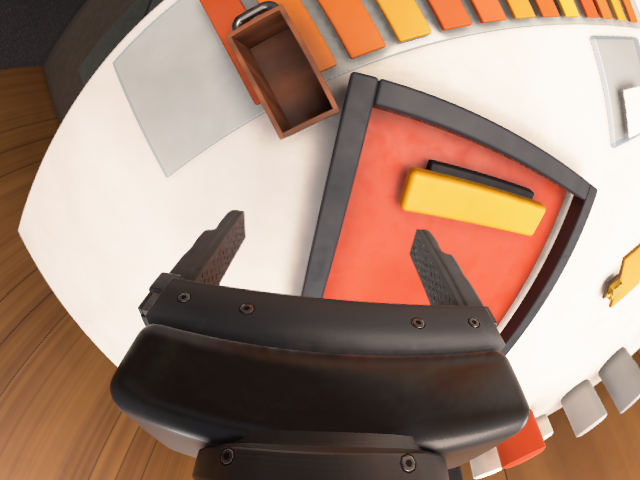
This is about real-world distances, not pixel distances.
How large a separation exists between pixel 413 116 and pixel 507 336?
1.316ft

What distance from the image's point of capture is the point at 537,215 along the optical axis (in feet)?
0.868

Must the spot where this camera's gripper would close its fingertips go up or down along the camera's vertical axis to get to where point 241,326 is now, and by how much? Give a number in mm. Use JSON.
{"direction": "down", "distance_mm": 28}

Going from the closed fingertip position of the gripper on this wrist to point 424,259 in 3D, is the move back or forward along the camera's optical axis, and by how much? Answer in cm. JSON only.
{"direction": "back", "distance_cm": 2.4}

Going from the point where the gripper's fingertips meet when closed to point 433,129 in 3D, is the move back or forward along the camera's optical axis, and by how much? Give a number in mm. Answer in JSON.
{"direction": "forward", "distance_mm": 99}

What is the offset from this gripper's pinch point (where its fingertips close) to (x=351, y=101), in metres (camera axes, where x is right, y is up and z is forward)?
(0.024, 0.127, 0.056)

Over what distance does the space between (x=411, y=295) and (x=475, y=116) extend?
0.261m

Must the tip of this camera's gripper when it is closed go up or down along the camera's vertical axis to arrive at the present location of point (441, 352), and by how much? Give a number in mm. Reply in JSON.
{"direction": "down", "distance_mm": 36}

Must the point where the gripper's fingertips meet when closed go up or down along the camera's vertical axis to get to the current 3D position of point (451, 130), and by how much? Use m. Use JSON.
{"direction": "up", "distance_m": 0.110}

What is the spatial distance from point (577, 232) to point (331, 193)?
37.9cm

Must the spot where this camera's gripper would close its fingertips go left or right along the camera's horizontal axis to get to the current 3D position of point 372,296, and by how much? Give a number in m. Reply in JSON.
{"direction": "right", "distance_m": 0.071}

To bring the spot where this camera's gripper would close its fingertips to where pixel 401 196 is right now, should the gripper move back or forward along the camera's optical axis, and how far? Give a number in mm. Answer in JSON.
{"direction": "forward", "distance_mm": 125}

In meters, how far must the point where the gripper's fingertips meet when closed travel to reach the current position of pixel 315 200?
0.167

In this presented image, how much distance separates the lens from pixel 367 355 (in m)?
0.062

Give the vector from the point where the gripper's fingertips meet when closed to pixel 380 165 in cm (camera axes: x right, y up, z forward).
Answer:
(6.4, 8.3, 12.4)

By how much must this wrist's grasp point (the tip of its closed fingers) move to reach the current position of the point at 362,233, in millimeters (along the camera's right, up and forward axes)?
(48, 4, 163)

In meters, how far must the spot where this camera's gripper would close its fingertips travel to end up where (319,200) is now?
0.166

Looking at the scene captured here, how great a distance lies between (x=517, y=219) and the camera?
27.3 cm

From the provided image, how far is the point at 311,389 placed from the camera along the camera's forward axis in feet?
0.163

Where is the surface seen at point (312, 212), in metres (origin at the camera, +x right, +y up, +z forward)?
(-0.010, 0.035, 0.331)
